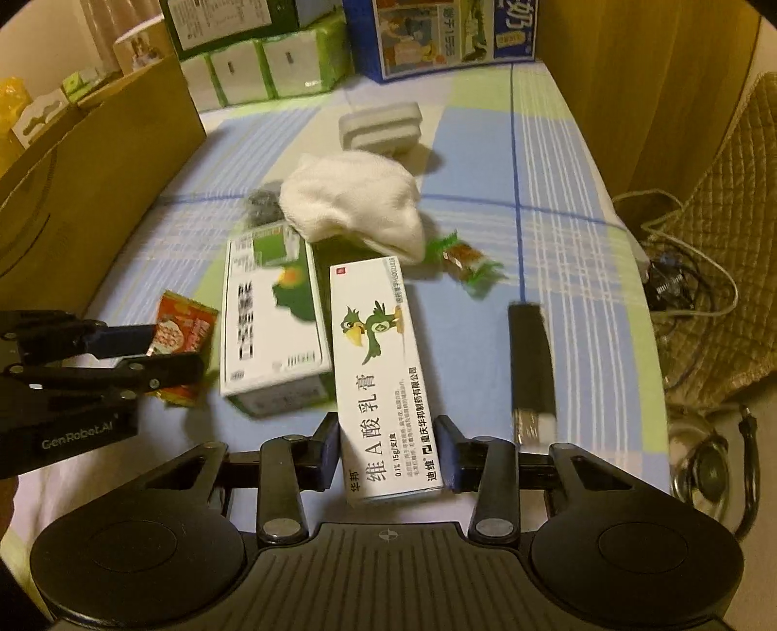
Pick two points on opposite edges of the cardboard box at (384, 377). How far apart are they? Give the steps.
Actual span ≈ 3.4 cm
Edges: (336, 384), (421, 372)
Span in the image = √((421 - 336)² + (384 - 372)²) = 86 px
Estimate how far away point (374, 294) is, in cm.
16.2
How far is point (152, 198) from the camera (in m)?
0.31
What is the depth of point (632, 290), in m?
0.21
